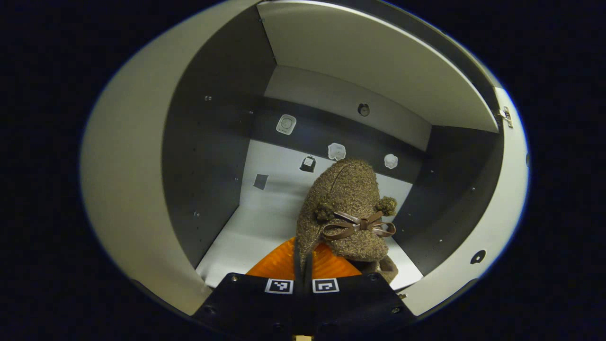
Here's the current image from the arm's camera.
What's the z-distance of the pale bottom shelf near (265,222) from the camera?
35.6 centimetres.
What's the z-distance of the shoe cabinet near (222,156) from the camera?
22.8 centimetres.
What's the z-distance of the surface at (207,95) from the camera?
12.6 centimetres.
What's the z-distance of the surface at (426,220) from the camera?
29.8 centimetres.
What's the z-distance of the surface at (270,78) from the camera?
29.7 centimetres.
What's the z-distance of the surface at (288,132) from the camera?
33.9 centimetres.
